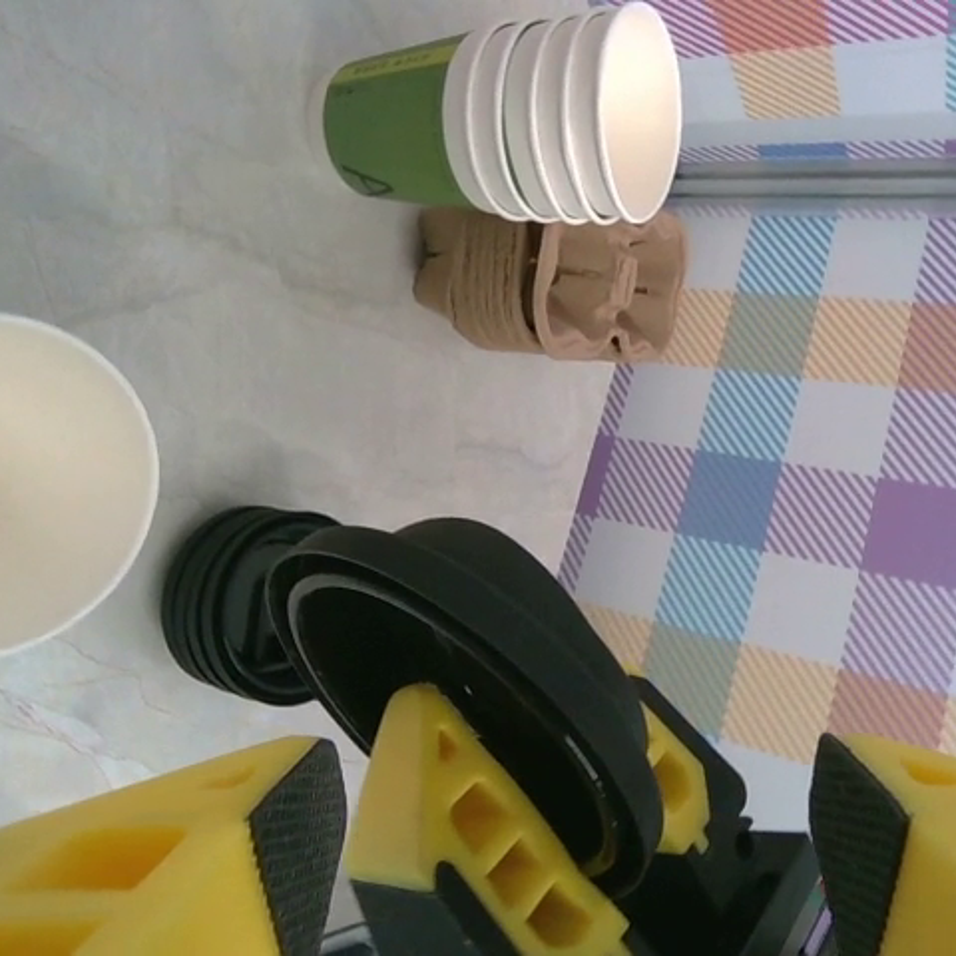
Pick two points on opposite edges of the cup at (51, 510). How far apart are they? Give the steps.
Actual span ≈ 8.3 cm
Endpoints: (51, 327), (51, 636)
Span in the image = 636 − 327 = 309 px
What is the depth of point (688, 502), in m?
0.780
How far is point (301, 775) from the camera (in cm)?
8.0
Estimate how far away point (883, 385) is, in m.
0.735
